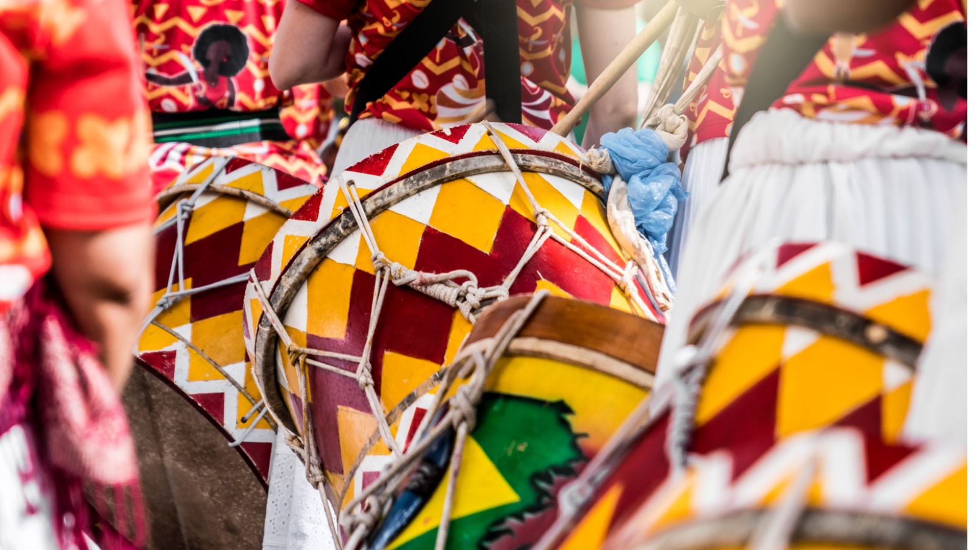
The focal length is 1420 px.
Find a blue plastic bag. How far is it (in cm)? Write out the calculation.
Position in the image: (646, 182)
Opposite edges: (627, 128), (667, 249)
Apparent span = √((667 − 627)² + (249 − 128)²) = 127 px
True span ≈ 16.3 cm
Depth = focal length × true span / apparent span = 1420 × 16.3 / 127 = 182.3 cm
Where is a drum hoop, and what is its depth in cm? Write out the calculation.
Position in the image: (377, 208)
Opposite edges: (257, 331), (529, 149)
Apparent span = √((529 − 257)² + (331 − 149)²) = 327 px
True span ≈ 40.4 cm
Depth = focal length × true span / apparent span = 1420 × 40.4 / 327 = 175.4 cm
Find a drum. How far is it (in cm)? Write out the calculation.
Position in the image: (417, 282)
Opposite edges: (268, 400), (581, 154)
Apparent span = √((581 − 268)² + (400 − 154)²) = 398 px
True span ≈ 48.6 cm
Depth = focal length × true span / apparent span = 1420 × 48.6 / 398 = 173.4 cm
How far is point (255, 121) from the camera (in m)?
2.503
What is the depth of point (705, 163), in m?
2.012
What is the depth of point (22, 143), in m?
1.191
